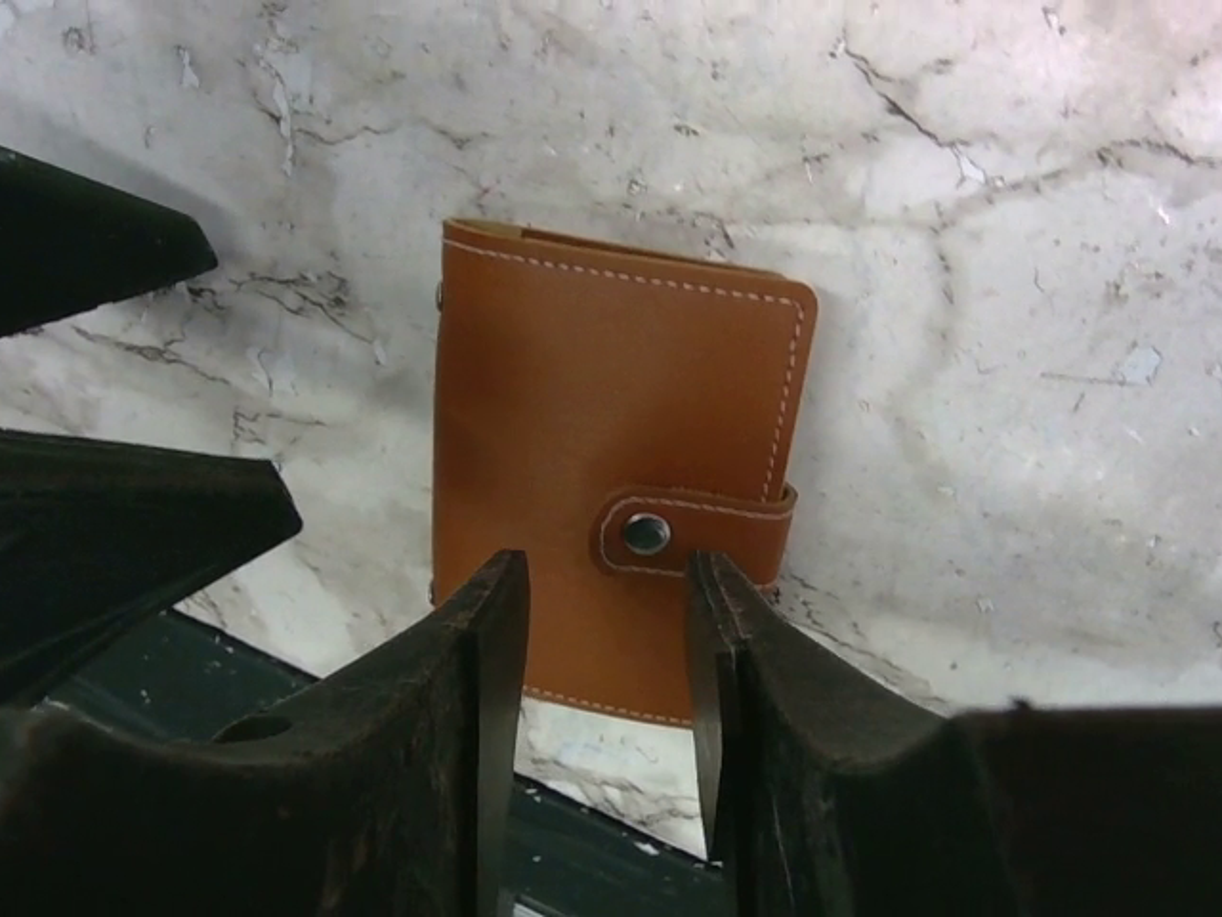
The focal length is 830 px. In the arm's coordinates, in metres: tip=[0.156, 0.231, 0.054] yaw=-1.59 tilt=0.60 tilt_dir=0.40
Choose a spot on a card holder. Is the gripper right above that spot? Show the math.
Card holder: pixel (619, 352)
Where the gripper would land: (639, 520)
Gap right in the picture ≈ -0.005 m
Gap up in the picture ≈ 0.034 m
Picture right, in the arm's axes = (cos(yaw), sin(yaw)) = (cos(-1.59), sin(-1.59)) = (-0.019, -1.000)
Picture up, in the arm's axes = (-sin(yaw), cos(yaw)) = (1.000, -0.019)
Move = gap right · picture right + gap up · picture up = -0.005 · (-0.019, -1.000) + 0.034 · (1.000, -0.019) = (0.034, 0.004) m
Target = tip + move = (0.156, 0.231) + (0.034, 0.004) = (0.190, 0.235) m
Distance to move = √(0.034² + 0.004²) = 0.034 m
Lined up (within 0.02 m)? 0.034 ≥ 0.02, so no
